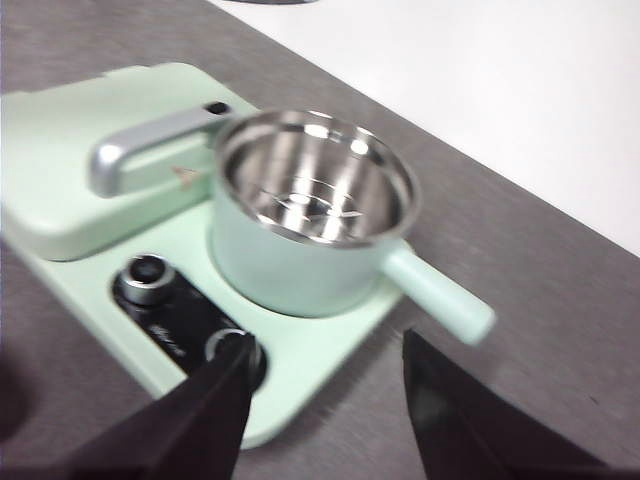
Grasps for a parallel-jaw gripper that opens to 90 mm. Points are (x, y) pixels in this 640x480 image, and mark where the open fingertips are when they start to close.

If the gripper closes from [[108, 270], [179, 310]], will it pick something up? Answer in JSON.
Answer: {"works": true}

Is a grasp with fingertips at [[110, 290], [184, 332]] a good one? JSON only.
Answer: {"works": false, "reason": "slips"}

